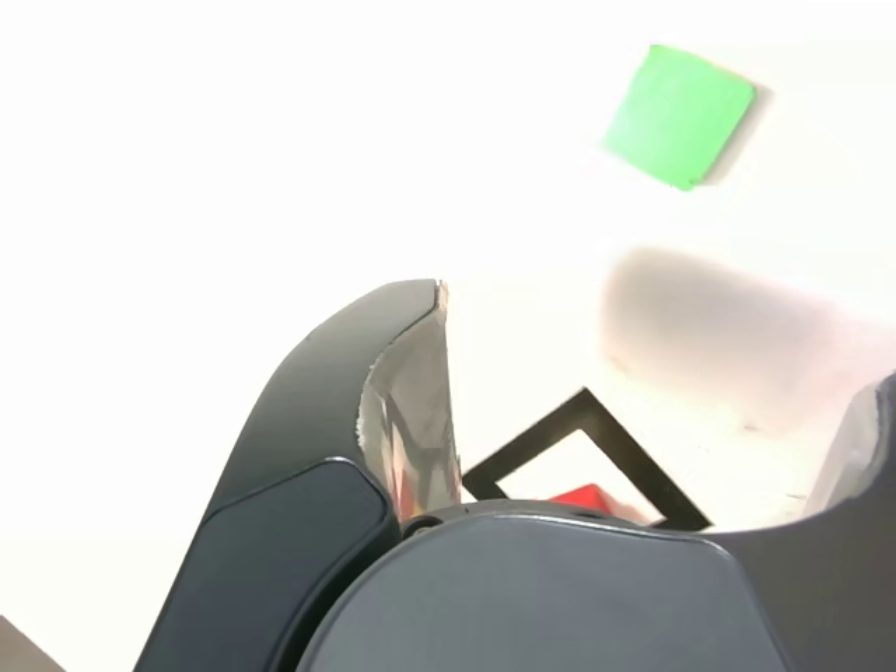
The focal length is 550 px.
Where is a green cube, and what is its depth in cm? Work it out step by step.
Position in the image: (678, 115)
Opposite edges: (628, 92), (725, 141)
Apparent size = √((725 - 628)² + (141 - 92)²) = 109 px
True size ≈ 3.9 cm
Depth = focal length × true size / apparent size = 550 × 3.9 / 109 = 19.7 cm
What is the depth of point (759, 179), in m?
0.227
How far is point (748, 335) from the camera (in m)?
0.252
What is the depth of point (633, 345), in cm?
26.7
